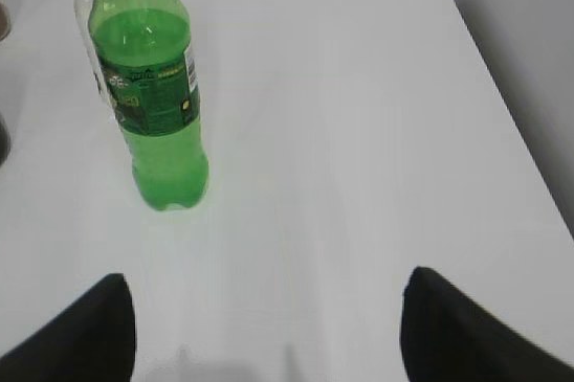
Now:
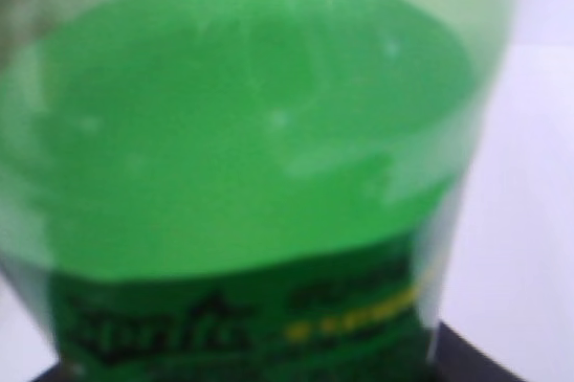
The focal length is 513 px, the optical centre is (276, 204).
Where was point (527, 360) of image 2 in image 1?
[254, 157]
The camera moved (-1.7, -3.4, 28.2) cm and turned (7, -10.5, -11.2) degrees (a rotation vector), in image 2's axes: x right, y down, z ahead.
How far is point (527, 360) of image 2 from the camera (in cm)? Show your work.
Same point in image 1: (254, 157)
Lens distortion: small
Corrected for the turn = (254, 157) rotated by (-7, 10.5, 11.2) degrees = (351, 225)
Disparity in x = 351 − 527 = -176 px
Pixels from centre = 351 − 276 = 75 px
Depth = (focal length × move right − pixels from centre × move ahead) / disparity = (513 × (-1.7) − 75 × 28.2) / (-176) = (-872.1 − 2115) / (-176) = -2987.1 / (-176) = 17.0 cm
